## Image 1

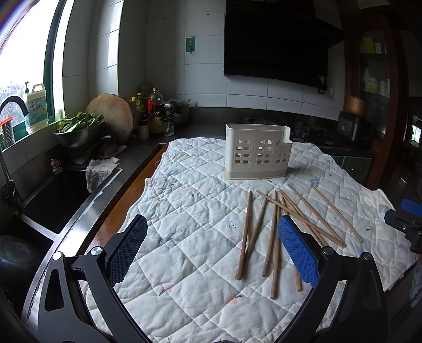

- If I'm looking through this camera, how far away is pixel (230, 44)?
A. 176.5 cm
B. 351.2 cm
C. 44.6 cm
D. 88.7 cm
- D.
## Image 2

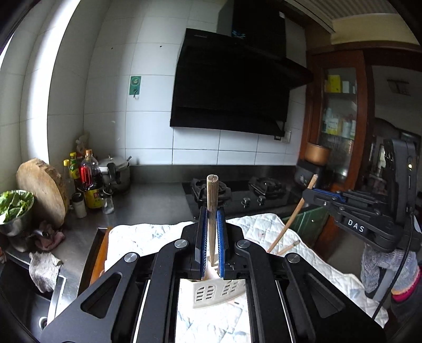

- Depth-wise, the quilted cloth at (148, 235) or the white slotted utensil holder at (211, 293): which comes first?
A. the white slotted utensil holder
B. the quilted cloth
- A.
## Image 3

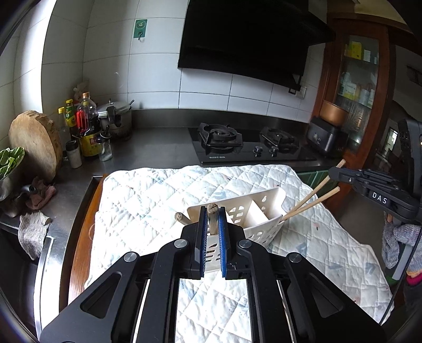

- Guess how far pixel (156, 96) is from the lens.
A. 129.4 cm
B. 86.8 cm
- B.
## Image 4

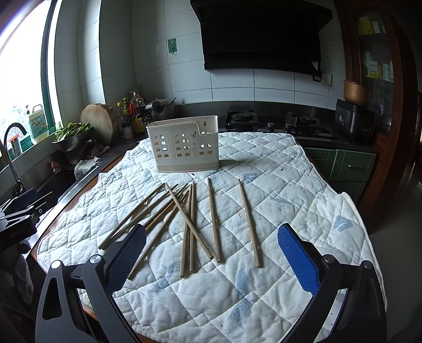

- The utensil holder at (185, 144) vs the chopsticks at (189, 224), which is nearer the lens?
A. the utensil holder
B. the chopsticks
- B.
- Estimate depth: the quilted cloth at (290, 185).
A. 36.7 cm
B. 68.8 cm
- A.
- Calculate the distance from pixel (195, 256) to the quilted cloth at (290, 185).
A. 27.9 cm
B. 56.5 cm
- A.
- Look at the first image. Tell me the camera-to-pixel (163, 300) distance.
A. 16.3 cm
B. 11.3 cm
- A.
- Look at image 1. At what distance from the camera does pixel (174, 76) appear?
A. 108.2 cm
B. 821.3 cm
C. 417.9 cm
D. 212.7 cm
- A.
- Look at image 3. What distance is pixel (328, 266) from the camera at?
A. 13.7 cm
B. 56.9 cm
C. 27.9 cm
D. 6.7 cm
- C.
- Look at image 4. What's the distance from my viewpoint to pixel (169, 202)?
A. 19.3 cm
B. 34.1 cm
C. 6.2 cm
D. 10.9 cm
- B.
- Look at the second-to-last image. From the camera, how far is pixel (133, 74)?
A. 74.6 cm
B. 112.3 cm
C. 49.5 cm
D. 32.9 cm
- A.
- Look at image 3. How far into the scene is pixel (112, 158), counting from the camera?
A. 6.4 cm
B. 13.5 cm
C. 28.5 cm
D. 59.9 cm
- D.
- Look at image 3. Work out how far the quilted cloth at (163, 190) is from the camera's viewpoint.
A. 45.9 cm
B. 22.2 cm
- A.
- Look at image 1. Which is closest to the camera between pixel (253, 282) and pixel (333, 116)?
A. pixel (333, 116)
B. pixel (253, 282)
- B.
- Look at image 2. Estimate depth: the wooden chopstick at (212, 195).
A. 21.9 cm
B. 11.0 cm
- B.
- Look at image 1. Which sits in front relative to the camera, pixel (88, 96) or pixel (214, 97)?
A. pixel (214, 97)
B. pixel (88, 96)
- B.
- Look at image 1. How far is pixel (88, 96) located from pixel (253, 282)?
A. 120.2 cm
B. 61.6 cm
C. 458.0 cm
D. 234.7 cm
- A.
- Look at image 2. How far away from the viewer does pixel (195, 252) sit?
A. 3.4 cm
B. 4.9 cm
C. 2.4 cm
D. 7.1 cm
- D.
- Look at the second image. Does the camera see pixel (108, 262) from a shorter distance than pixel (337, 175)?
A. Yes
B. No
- A.
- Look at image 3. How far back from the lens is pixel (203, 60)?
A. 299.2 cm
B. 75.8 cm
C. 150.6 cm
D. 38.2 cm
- B.
